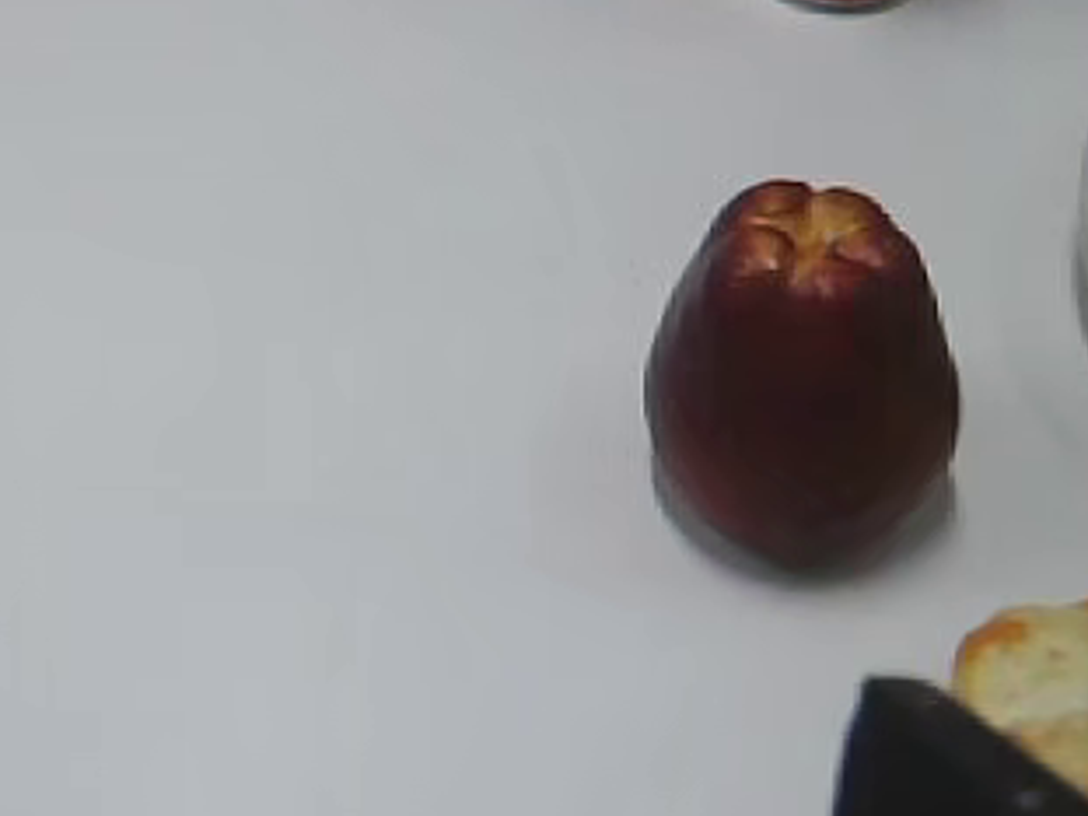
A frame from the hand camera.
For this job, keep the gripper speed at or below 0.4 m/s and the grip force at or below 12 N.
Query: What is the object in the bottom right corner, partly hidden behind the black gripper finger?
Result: A pale item with browned edges, like bread
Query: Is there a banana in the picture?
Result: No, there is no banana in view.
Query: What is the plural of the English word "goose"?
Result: Geese
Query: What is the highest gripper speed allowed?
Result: 0.4 m/s
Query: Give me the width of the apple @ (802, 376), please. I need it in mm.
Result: 68 millimeters or so.
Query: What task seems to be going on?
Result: The gripper seems to be handling or moving food items on a white surface.
